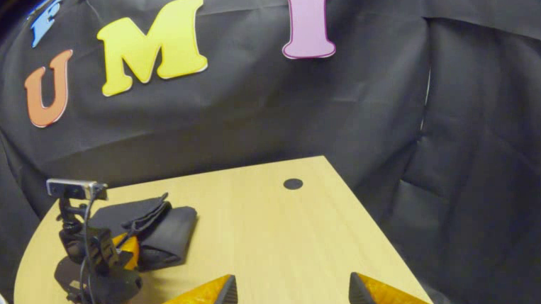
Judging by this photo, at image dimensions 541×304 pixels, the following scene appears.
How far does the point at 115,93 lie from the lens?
1.840ft

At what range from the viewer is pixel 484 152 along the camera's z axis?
1.668 feet

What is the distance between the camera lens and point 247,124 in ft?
2.235

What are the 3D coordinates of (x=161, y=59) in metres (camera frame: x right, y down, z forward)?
(-0.311, -0.307, 0.545)

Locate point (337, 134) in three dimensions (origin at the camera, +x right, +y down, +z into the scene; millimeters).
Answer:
(227, -73, 748)

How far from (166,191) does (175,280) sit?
0.364 meters

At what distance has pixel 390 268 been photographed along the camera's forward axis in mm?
306

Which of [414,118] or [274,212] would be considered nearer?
[274,212]

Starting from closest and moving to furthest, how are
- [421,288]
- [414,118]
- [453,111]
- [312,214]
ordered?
[421,288] → [312,214] → [453,111] → [414,118]

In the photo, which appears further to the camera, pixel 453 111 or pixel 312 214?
pixel 453 111

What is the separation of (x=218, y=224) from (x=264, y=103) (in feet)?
1.320

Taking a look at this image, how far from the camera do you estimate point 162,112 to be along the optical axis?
0.612m

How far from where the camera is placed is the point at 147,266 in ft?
1.163

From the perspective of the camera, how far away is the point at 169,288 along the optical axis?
31.2cm

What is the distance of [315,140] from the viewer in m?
0.751

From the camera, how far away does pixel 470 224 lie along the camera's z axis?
0.568 metres

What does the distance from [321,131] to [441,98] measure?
47.3 centimetres

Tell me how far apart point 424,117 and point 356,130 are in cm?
29.3

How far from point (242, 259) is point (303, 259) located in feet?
0.375

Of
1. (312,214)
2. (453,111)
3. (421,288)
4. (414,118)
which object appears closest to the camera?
(421,288)

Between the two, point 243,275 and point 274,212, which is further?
point 274,212

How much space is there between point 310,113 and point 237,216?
0.418 meters

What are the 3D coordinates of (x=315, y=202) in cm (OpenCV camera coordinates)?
(10.7, 13.6, 52.3)
